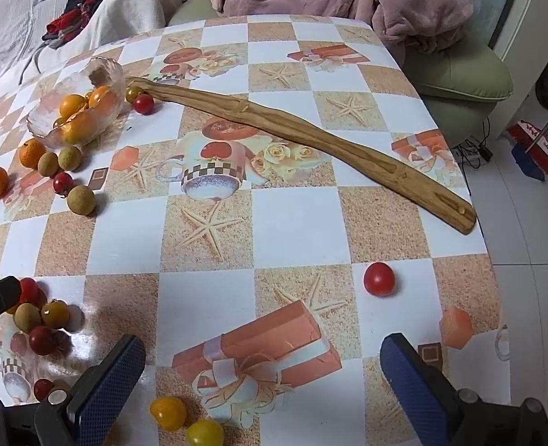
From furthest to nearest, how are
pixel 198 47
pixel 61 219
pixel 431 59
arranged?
pixel 431 59 → pixel 198 47 → pixel 61 219

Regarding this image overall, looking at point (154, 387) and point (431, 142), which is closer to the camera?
point (154, 387)

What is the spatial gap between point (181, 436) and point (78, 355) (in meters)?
0.10

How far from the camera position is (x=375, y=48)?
0.32 meters

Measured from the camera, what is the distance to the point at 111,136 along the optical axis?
0.815ft

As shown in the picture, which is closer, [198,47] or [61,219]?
[61,219]

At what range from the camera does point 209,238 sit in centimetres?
19.2

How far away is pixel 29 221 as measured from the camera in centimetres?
20.3

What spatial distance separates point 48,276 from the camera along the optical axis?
176 mm

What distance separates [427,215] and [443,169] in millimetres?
60

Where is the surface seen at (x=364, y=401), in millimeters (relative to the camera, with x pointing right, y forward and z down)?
(58, 141, 108)

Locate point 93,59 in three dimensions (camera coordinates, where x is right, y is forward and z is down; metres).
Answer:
(-0.211, 0.244, -0.206)

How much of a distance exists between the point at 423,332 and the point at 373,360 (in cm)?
4.2

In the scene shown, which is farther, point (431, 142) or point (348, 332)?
point (431, 142)

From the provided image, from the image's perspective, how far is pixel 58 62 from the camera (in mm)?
615

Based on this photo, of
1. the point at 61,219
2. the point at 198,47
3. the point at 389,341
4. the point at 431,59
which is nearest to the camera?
the point at 389,341

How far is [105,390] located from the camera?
67 millimetres

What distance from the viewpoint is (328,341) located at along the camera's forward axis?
160 mm

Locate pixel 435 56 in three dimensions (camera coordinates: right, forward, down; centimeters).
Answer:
(40.5, 52.6, -43.1)

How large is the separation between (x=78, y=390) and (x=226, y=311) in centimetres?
11.3

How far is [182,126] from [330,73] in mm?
178

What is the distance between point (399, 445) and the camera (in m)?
0.12

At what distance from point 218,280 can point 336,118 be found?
18.4 centimetres
